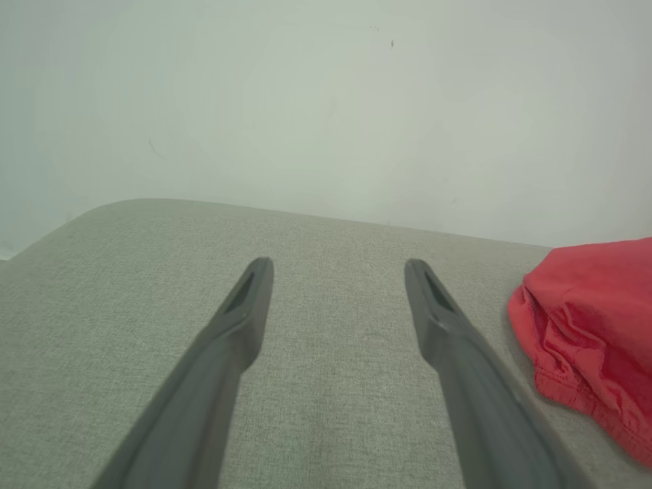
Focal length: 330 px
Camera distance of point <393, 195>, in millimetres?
It's roughly 653 mm from the lens.

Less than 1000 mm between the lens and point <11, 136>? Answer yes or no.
yes

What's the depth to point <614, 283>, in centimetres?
25.2 cm, roughly.

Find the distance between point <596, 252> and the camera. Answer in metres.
It's roughly 0.285 m from the lens.

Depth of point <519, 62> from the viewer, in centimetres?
55.0 cm, roughly.

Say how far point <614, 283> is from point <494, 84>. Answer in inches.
The distance is about 17.3 in.

